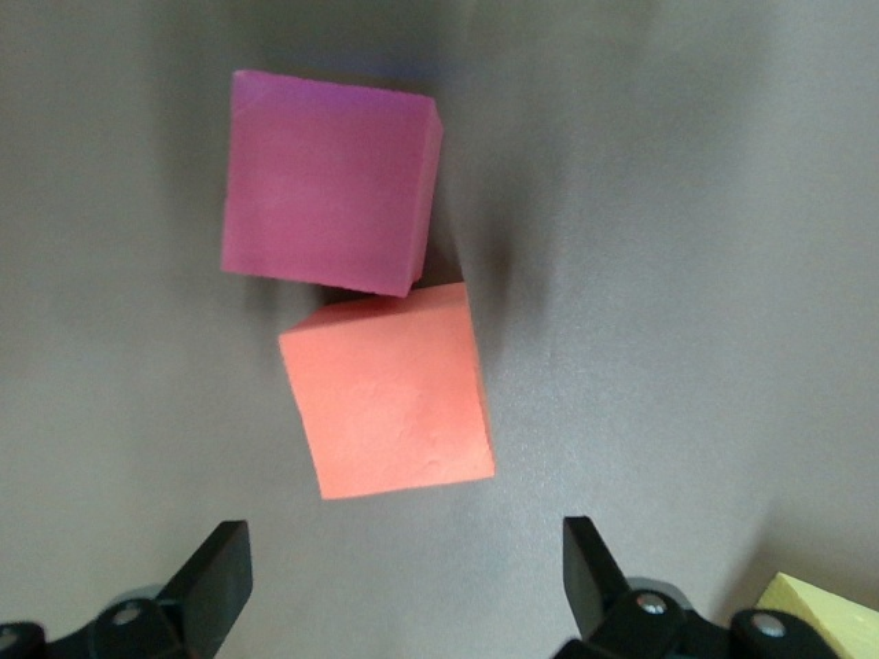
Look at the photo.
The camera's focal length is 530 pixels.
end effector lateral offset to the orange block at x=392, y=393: Left: 5mm.
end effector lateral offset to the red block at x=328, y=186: Left: 23mm.
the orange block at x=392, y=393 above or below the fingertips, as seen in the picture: Above.
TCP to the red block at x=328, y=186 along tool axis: 7mm.
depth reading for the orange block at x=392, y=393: 172mm.
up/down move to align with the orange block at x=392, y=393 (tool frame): Up: 39mm.
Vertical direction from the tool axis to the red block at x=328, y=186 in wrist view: Up.
